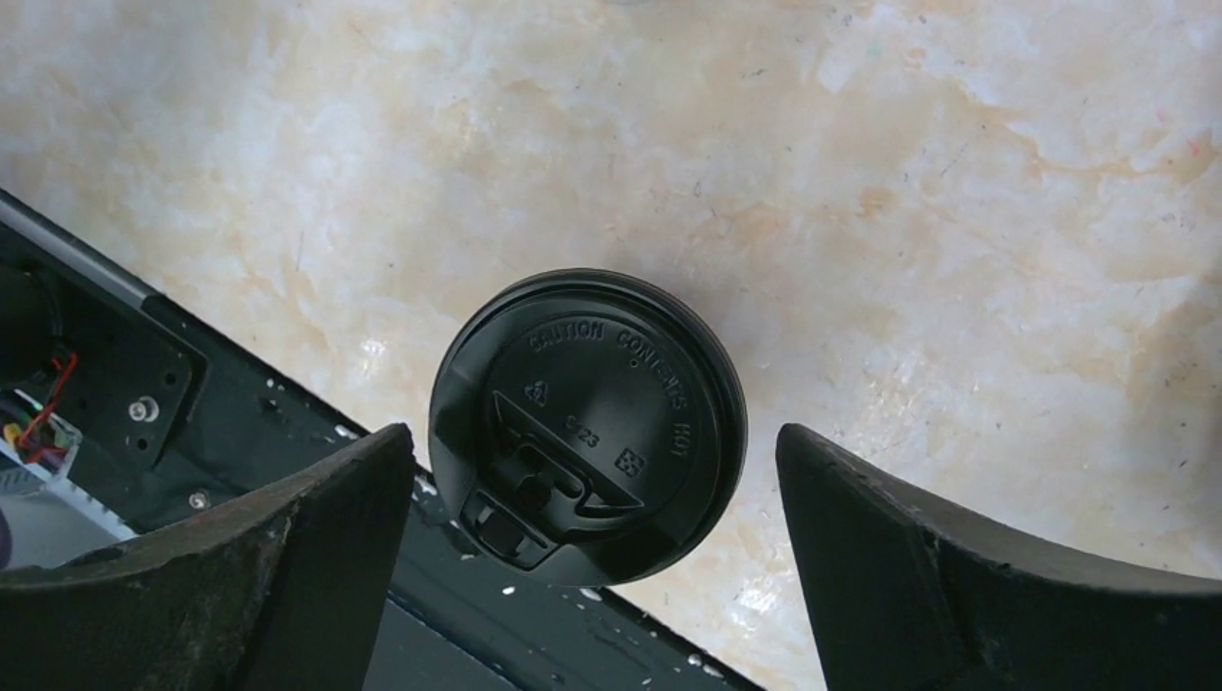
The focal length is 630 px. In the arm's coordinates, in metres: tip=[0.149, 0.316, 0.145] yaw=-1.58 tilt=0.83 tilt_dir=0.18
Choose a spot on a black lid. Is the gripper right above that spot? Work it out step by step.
Black lid: pixel (587, 411)
Going straight down, the gripper lands at: (607, 423)
Error right in the image ≈ -0.005 m
Error up in the image ≈ 0.003 m
Image right, in the arm's axes = (cos(yaw), sin(yaw)) = (cos(-1.58), sin(-1.58)) = (-0.009, -1.000)
Image up, in the arm's axes = (-sin(yaw), cos(yaw)) = (1.000, -0.009)
Move = error right · image right + error up · image up = -0.005 · (-0.009, -1.000) + 0.003 · (1.000, -0.009) = (0.003, 0.005) m
Goal = tip + move = (0.149, 0.316) + (0.003, 0.005) = (0.152, 0.321) m
Length of the move = √(0.003² + 0.005²) = 0.006 m
Lined up (within 0.02 m)? 0.006 < 0.02, so yes
